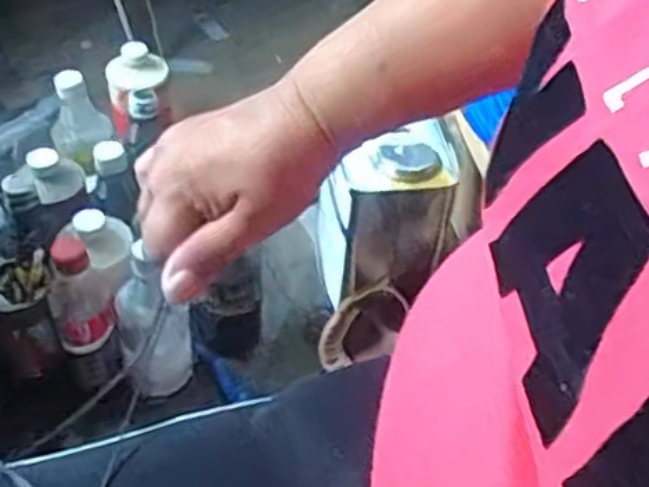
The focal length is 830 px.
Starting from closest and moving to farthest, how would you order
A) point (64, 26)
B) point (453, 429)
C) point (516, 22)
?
1. point (453, 429)
2. point (516, 22)
3. point (64, 26)

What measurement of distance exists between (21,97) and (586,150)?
1111 millimetres

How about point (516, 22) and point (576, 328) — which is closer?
point (576, 328)

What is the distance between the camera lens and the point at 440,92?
391 mm

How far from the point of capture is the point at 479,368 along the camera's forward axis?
0.21 metres

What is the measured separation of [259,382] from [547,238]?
719 millimetres

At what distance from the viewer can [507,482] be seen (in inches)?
7.30

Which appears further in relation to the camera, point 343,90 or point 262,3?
point 262,3

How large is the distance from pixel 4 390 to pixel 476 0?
61.2 centimetres

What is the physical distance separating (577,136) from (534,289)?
36 mm

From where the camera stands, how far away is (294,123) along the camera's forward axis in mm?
392

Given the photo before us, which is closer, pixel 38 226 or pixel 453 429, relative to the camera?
pixel 453 429

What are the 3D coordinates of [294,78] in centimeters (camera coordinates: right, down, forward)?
(-1.5, -8.1, 40.7)

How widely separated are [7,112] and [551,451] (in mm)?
1094

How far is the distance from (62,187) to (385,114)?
55.7 centimetres

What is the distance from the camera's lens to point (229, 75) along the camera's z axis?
4.149 feet

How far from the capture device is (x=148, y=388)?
825 mm

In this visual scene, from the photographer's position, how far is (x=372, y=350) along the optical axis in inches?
33.09

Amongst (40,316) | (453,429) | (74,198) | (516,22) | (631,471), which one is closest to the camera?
(631,471)

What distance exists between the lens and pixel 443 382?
0.23 m

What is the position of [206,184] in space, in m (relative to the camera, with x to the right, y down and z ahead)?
(-0.054, -0.027, 0.386)

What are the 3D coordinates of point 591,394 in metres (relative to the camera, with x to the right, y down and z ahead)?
(0.053, 0.030, 0.163)

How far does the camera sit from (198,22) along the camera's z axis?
4.368 ft
